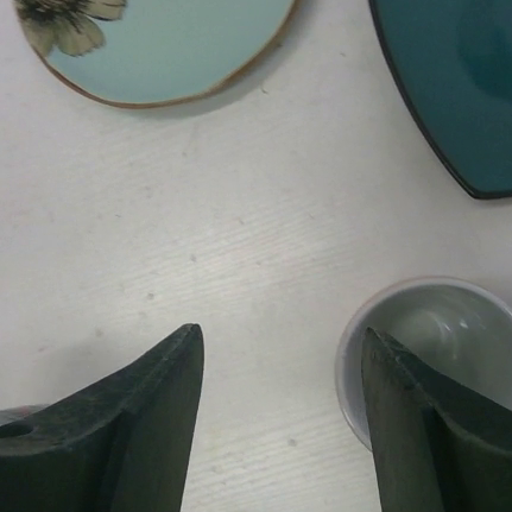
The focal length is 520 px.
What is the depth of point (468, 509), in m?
0.062
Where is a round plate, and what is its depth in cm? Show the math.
Location: (145, 46)
Edges: (33, 48), (269, 48)
Span in pixels = 269 - 33 = 236 px
True span: about 15.5 cm
Depth = focal length * true span / span in pixels = 520 * 15.5 / 236 = 34.2 cm
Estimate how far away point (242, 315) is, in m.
0.327
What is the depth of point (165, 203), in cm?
33.7
